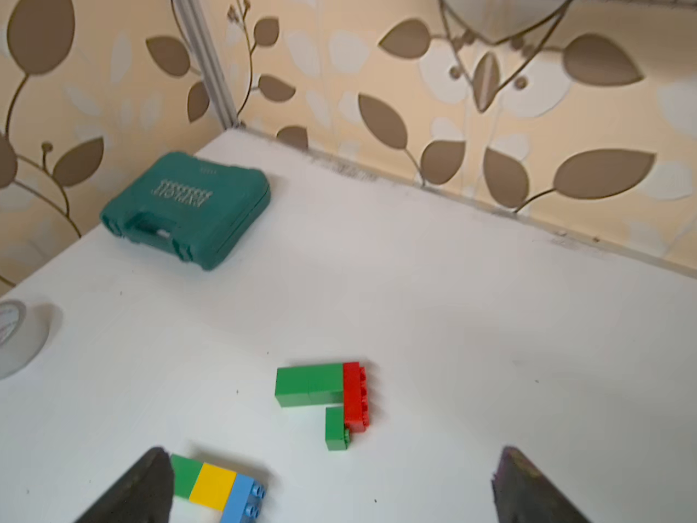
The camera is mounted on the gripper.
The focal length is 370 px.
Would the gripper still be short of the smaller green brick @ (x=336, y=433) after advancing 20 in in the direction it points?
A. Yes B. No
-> B
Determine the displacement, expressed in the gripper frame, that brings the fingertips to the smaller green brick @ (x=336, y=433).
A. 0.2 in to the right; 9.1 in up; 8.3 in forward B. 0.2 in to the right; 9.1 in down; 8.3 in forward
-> B
